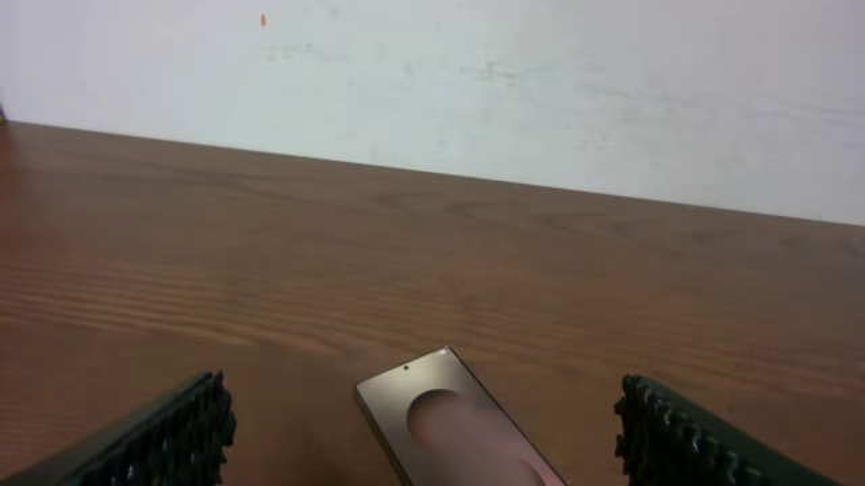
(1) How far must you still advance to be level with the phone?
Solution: approximately 4.4 inches
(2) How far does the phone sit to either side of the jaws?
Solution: right: 0.5 inches
